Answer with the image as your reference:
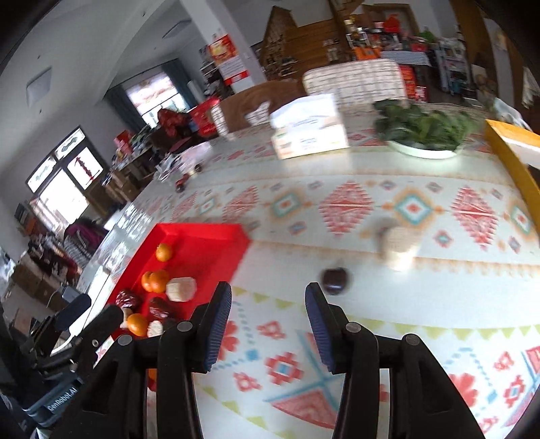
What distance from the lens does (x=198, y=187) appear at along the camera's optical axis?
0.516m

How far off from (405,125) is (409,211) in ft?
0.563

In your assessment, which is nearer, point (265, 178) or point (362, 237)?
point (362, 237)

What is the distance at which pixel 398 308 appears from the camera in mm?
152

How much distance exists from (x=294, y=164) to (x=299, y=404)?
0.380 meters

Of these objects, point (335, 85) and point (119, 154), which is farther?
point (119, 154)

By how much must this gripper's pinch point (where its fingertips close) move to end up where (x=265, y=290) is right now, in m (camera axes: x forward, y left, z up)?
(0.100, 0.003, -0.028)

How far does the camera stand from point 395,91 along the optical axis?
0.558 metres

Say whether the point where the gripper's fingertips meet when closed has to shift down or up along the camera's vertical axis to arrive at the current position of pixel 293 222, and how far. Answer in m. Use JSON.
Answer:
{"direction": "up", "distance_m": 0.051}

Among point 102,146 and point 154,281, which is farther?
point 102,146

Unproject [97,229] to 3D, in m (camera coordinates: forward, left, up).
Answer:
(1.088, 1.180, 0.029)

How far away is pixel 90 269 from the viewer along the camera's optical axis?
0.552 metres

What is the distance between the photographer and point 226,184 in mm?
449

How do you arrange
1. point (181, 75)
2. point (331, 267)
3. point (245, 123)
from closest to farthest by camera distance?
1. point (331, 267)
2. point (245, 123)
3. point (181, 75)

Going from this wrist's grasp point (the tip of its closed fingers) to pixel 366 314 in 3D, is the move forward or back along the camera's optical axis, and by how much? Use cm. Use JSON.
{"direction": "forward", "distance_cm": 3.5}

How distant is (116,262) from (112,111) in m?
5.817

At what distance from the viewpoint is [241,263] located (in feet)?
0.895

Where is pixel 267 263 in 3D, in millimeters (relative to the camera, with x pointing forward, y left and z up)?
(255, -1, -38)

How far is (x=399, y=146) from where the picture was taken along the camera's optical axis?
273mm

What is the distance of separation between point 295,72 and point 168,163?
3.289 meters

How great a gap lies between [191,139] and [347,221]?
3.658 metres

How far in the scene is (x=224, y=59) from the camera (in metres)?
1.881

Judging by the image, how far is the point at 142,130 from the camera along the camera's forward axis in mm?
3318

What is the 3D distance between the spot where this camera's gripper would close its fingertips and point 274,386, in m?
0.106

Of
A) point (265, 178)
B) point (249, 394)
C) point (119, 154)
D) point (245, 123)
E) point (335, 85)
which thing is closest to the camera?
point (249, 394)

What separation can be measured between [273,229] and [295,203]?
5.6 cm

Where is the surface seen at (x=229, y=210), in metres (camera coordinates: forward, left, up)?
(0.372, 0.068, 0.041)
